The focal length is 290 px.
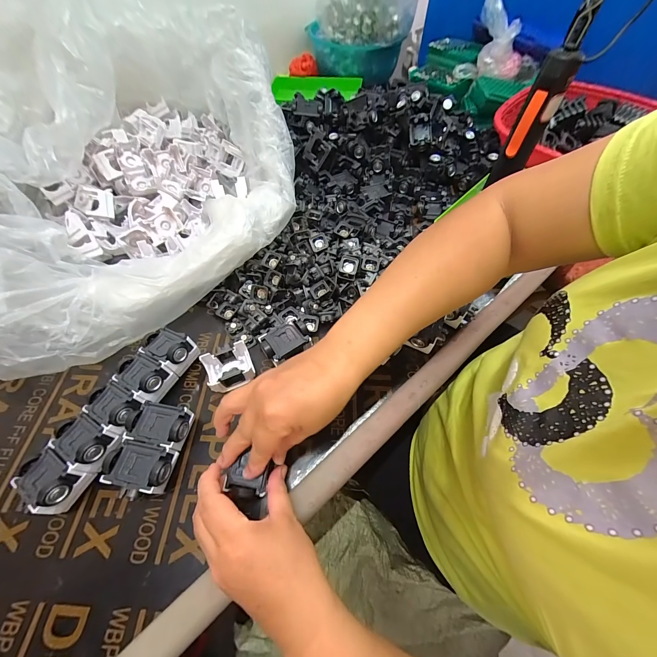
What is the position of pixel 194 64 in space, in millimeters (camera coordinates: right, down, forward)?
(-248, -491, 542)

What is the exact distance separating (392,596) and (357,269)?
53.2 cm

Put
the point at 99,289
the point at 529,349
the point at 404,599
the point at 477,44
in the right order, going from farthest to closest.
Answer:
the point at 477,44 > the point at 404,599 > the point at 99,289 > the point at 529,349

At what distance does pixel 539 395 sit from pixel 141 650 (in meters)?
0.40

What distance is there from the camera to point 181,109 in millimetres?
687

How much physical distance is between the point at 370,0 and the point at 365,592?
1.20 m

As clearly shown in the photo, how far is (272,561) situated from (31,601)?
0.26 m

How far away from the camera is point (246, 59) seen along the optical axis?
0.49 m

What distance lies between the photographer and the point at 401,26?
2.334ft

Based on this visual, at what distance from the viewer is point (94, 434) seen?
12.39 inches

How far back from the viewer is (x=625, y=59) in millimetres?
514

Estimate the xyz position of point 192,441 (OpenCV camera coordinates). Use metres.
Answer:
(-0.165, 0.136, 0.354)

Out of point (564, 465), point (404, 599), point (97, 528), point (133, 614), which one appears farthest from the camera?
point (404, 599)

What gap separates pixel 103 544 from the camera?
0.989 ft

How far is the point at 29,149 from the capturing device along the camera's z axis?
0.43 meters

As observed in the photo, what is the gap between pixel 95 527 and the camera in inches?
12.21

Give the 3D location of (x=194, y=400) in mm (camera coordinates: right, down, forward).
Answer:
(-175, 94, 383)

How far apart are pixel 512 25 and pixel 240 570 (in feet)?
3.32

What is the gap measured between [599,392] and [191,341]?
404 millimetres

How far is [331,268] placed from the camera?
1.496 feet

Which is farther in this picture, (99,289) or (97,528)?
(99,289)

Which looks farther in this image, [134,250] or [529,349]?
[134,250]

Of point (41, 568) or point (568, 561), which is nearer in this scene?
point (568, 561)
